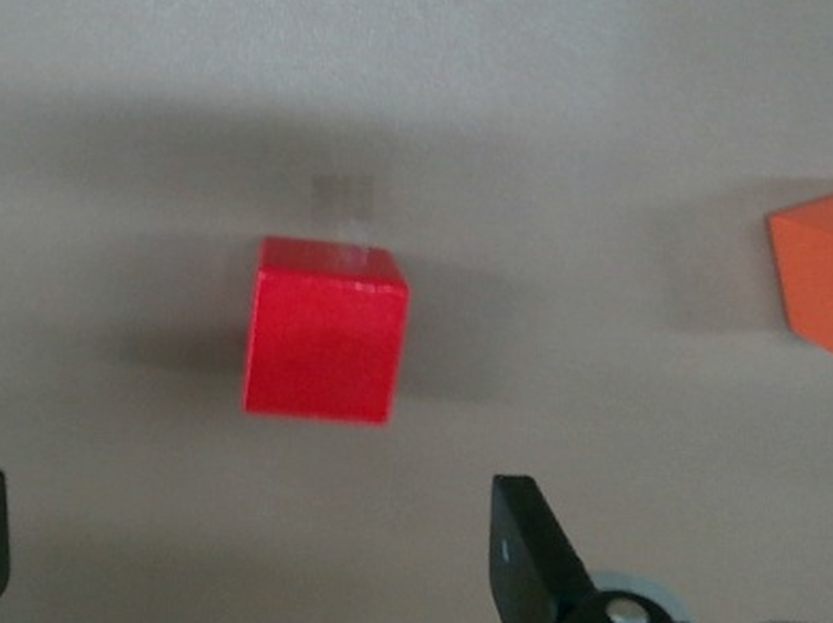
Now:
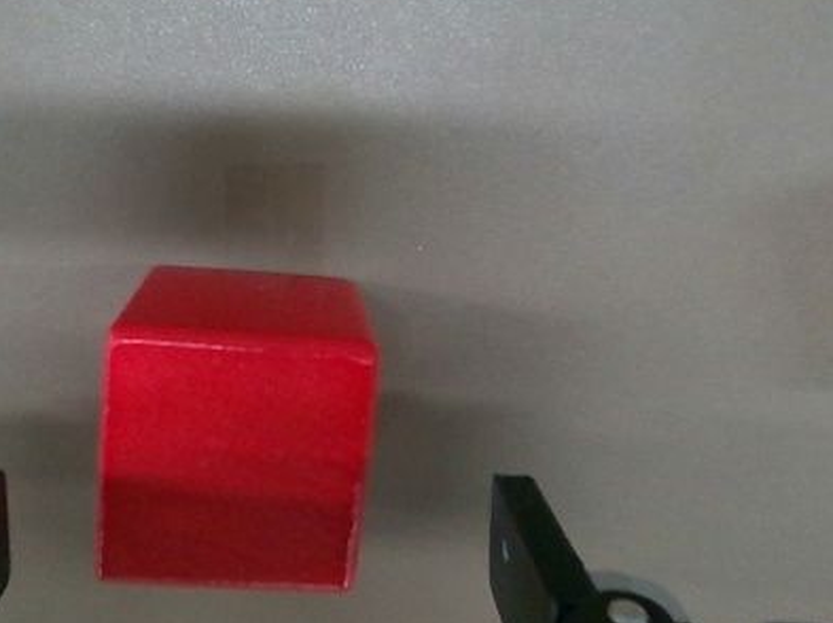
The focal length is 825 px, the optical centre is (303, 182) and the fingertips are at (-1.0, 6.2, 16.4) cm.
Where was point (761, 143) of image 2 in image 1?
[649, 173]
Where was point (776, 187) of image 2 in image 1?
[657, 202]
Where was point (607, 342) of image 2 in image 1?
[545, 294]
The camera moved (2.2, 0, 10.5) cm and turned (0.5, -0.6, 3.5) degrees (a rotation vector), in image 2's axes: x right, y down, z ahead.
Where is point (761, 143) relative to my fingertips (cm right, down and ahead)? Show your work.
Same point in image 1: (649, 173)
Lens distortion: small
Without the rotation = (649, 173) rotated by (-0.5, 0.6, -3.5) degrees = (658, 159)
Shift in x = 658 - 761 = -103 px
Pixels from centre = 658 - 303 = 355 px
Depth = (focal length * move right - pixels from centre * move ahead) / shift = (825 * 2.2 - 355 * 10.5) / (-103) = (1815 - 3727.5) / (-103) = -1912.5 / (-103) = 18.6 cm
Right of the camera = (x - centre x) * depth / focal length = (761 - 303) * 18.6 / 825 = 10.3 cm
Down from the camera = (y - centre y) * depth / focal length = (143 - 182) * 18.6 / 825 = -0.9 cm
Offset = (right, down, depth) - fingertips = (10.3, -0.9, 18.6) - (-1.0, 6.2, 16.4) = (11.3, -7.1, 2.2) cm
Would the fingertips close on that exact spot? no
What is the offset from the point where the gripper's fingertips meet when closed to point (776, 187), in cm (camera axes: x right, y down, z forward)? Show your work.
Same point in image 1: (657, 202)
Lens distortion: small
Without the rotation = (657, 202) rotated by (-0.5, 0.6, -3.5) degrees = (668, 187)
Shift in x = 668 - 776 = -108 px
Pixels from centre = 668 - 303 = 365 px
Depth = (focal length * move right - pixels from centre * move ahead) / shift = (825 * 2.2 - 365 * 10.5) / (-108) = (1815 - 3832.5) / (-108) = -2017.5 / (-108) = 18.7 cm
Right of the camera = (x - centre x) * depth / focal length = (776 - 303) * 18.7 / 825 = 10.7 cm
Down from the camera = (y - centre y) * depth / focal length = (187 - 182) * 18.7 / 825 = 0.1 cm
Offset = (right, down, depth) - fingertips = (10.7, 0.1, 18.7) - (-1.0, 6.2, 16.4) = (11.7, -6.1, 2.3) cm
Would the fingertips close on that exact spot? no
